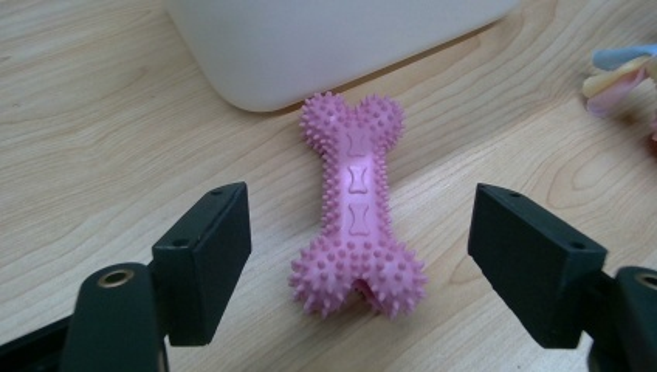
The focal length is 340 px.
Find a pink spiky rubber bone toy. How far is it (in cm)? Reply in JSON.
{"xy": [355, 208], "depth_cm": 14.9}
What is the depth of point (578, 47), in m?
0.251
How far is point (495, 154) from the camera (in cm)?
20.1
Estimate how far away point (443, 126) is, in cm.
21.1
